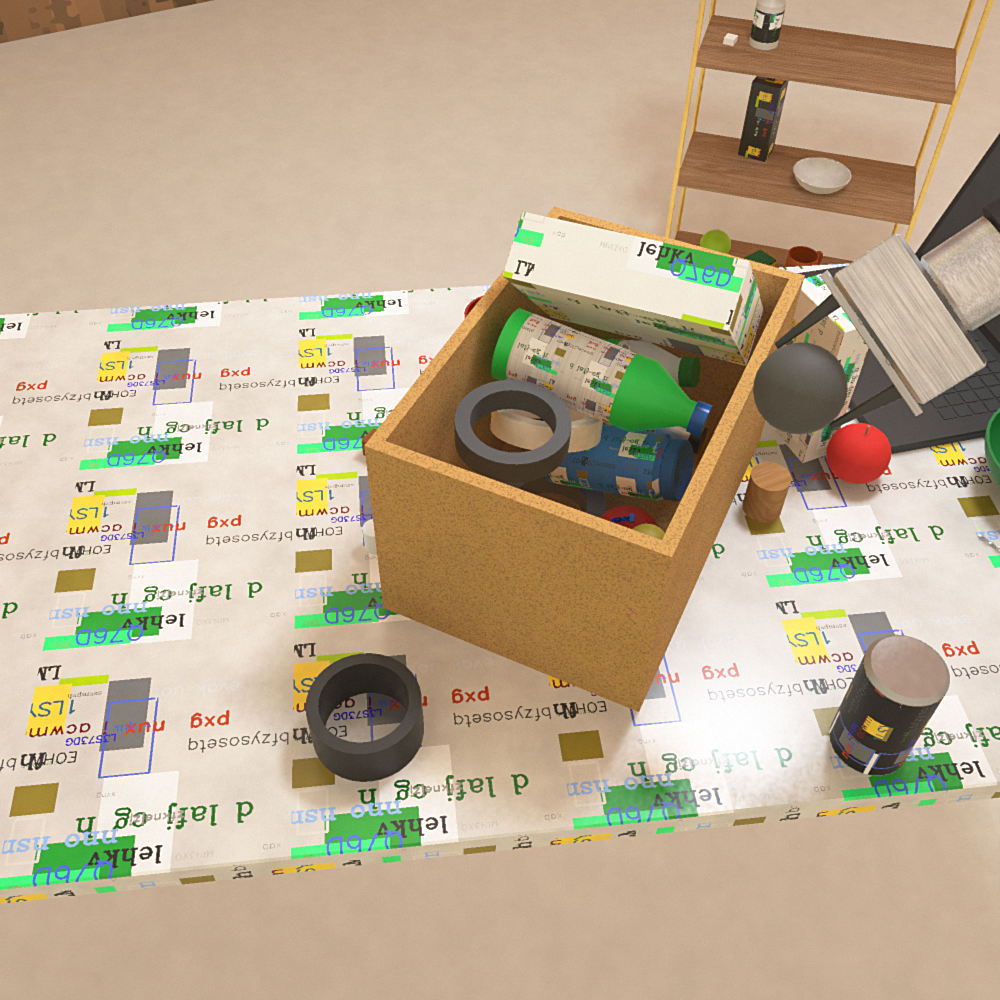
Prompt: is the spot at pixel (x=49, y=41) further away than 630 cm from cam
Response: No.

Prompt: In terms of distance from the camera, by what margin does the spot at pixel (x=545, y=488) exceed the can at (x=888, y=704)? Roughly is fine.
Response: Roughly 28 cm.

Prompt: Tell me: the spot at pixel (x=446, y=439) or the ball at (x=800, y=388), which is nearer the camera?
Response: The ball at (x=800, y=388).

